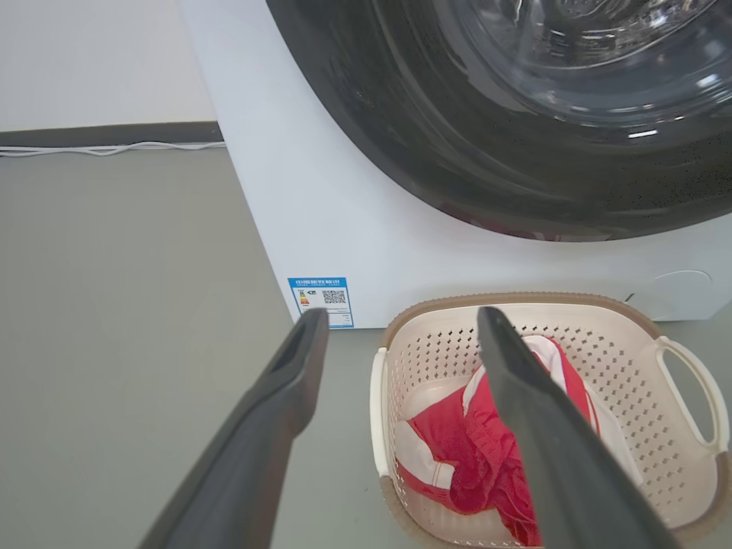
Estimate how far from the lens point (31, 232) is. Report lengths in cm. 81.7
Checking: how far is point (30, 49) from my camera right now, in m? 0.918
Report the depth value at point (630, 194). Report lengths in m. 0.304
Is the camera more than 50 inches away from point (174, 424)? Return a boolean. False
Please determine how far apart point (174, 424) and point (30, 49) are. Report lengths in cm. 98.1
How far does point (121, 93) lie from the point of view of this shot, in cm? 99.9
